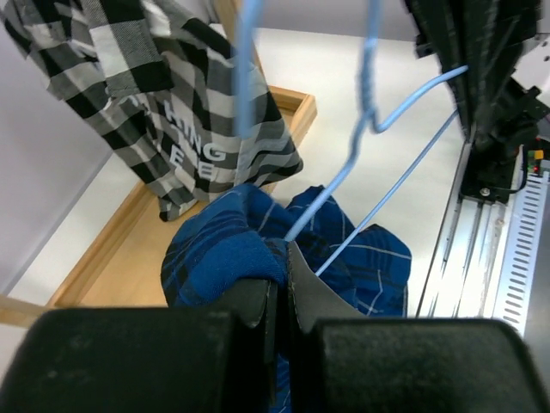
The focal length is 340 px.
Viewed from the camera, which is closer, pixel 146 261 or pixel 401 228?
pixel 401 228

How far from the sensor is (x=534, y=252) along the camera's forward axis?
18.92 inches

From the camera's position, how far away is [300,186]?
623 millimetres

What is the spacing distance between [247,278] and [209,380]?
0.070 meters

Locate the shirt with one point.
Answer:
[279, 258]

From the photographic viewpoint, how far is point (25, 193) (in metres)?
0.662

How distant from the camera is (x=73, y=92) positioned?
0.499 meters

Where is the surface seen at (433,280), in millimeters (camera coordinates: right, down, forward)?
(228, 109, 495)

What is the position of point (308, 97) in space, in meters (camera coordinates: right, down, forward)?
(0.056, -0.212, 0.652)

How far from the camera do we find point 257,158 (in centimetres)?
42.7

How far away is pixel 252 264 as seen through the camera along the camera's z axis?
103mm

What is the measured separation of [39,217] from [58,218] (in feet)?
0.119

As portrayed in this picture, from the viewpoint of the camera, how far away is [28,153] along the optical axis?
646mm

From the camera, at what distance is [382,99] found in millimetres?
678

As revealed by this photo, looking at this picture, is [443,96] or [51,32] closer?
[51,32]

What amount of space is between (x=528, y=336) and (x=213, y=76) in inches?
19.64

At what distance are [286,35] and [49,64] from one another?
55.8cm

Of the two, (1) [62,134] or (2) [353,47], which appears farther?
(2) [353,47]
